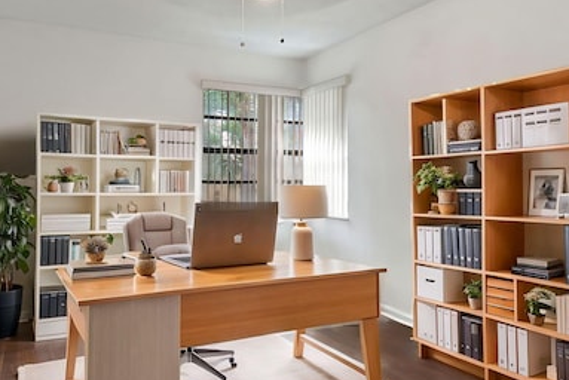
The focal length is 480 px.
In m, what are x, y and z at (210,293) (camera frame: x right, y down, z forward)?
(-0.35, 0.48, 2.20)

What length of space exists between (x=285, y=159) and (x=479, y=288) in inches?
110

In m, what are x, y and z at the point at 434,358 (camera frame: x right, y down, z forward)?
(1.06, 1.21, 3.56)

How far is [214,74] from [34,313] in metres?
2.97

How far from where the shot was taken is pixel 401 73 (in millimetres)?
4335

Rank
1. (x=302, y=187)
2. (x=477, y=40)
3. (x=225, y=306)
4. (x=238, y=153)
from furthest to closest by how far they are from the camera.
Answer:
(x=238, y=153) → (x=477, y=40) → (x=302, y=187) → (x=225, y=306)

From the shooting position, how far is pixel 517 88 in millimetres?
3212

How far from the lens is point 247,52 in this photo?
5.34 m

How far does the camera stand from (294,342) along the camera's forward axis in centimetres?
349

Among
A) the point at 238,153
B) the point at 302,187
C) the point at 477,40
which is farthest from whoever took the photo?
the point at 238,153

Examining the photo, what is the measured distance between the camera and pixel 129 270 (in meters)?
2.33

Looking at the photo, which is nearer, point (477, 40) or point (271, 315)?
point (271, 315)

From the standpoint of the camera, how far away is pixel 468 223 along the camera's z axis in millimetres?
3518

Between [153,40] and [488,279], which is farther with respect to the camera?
[153,40]

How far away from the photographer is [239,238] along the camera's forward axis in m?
2.57

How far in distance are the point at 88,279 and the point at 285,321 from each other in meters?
1.00

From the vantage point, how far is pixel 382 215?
14.9 ft

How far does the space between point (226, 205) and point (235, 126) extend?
116 inches

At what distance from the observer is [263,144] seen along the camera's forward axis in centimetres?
544

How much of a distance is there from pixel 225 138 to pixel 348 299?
9.90 feet

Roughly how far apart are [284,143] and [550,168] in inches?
116

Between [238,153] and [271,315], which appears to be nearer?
[271,315]

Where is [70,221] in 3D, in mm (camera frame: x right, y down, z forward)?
(-1873, 280, 4014)
